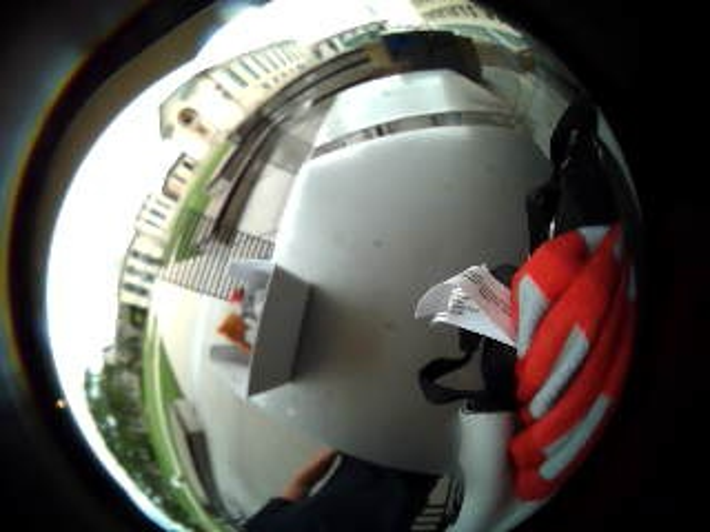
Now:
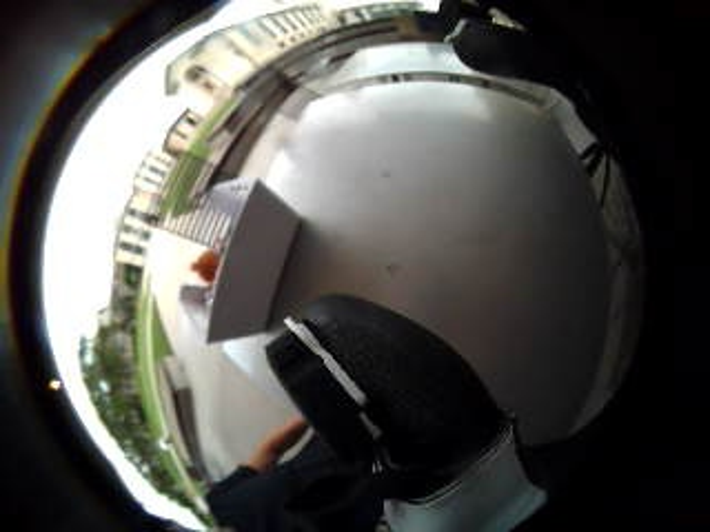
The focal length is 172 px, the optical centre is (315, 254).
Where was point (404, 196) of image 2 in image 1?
[397, 263]
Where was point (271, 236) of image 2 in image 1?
[290, 304]
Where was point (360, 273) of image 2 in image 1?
[366, 331]
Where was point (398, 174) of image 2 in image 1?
[390, 243]
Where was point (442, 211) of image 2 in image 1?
[428, 275]
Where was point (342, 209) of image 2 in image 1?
[346, 276]
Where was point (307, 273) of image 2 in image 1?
[322, 332]
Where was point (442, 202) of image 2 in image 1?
[428, 267]
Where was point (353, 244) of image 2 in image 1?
[359, 307]
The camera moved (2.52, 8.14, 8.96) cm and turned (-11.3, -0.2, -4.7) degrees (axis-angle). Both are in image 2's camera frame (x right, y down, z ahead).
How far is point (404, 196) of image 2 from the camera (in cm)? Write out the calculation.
Same point in image 1: (397, 263)
Lens distortion: too large to triangulate
Depth ≈ 32.4 cm
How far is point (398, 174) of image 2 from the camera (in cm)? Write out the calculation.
Same point in image 1: (390, 243)
Lens distortion: too large to triangulate
Depth ≈ 34.4 cm
